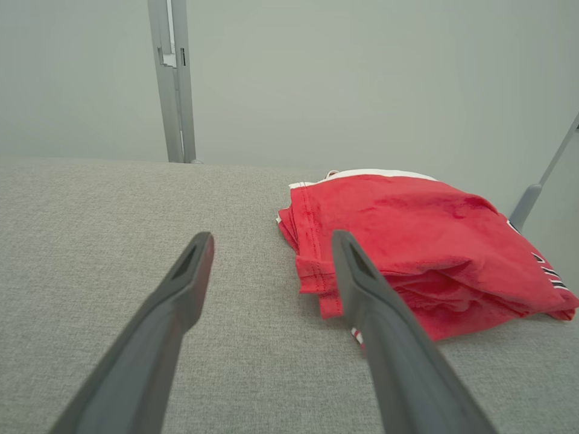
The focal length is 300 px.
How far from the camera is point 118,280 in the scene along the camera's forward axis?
226 millimetres

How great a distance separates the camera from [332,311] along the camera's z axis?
20.8cm

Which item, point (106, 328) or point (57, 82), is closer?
point (106, 328)

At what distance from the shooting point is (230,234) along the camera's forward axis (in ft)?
0.948

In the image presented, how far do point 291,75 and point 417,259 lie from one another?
55.0 centimetres

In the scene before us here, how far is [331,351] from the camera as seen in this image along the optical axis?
0.207m

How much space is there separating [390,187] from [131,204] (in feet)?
0.881

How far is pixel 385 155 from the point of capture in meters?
0.757

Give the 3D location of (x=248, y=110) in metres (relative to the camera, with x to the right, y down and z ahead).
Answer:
(-0.093, -0.242, 0.660)

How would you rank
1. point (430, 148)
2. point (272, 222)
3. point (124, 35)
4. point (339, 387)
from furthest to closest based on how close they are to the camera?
point (430, 148) > point (124, 35) > point (272, 222) > point (339, 387)

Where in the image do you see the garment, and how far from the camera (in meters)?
(406,240), 0.218 meters

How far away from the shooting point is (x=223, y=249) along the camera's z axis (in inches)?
10.68

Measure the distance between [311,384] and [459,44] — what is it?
725mm

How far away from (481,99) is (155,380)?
0.850 meters

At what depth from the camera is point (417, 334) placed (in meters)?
0.071

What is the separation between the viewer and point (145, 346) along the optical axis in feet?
0.204

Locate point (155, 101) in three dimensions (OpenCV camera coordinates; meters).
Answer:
(-0.297, -0.255, 0.622)

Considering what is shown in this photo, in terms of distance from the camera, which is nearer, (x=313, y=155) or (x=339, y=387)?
(x=339, y=387)
